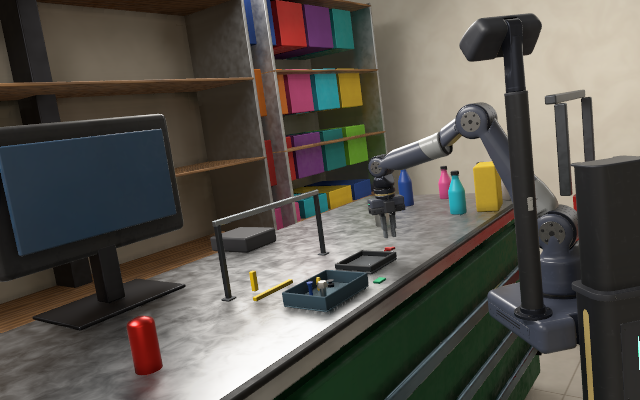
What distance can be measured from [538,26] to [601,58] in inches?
161.10

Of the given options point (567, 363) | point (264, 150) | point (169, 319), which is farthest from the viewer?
point (264, 150)

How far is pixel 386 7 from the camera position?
5.81m

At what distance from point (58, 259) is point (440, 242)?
117.8cm

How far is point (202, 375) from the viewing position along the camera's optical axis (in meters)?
1.06

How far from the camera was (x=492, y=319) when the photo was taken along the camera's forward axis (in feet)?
6.84

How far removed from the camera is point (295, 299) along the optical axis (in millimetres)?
1360

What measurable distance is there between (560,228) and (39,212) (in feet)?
4.44

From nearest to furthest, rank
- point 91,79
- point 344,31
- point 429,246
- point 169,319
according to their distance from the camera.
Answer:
point 169,319 → point 429,246 → point 91,79 → point 344,31

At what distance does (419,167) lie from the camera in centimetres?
595.1

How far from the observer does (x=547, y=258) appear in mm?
1419

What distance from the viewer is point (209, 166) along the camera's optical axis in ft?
12.11

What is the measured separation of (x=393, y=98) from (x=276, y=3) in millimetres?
2163

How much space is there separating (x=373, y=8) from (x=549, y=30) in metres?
1.88

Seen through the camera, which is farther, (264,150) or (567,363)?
(264,150)

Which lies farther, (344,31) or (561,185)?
(344,31)

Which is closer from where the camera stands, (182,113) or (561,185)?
(561,185)

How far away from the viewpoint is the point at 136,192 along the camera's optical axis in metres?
1.64

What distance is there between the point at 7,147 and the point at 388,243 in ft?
3.94

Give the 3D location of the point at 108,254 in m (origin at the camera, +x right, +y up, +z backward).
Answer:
(-0.624, -0.161, -1.587)

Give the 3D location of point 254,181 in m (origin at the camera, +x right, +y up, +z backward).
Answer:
(-0.500, 0.141, -4.107)

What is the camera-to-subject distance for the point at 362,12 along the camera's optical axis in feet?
16.81

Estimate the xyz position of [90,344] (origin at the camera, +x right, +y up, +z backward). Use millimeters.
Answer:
(-557, -351, -1305)
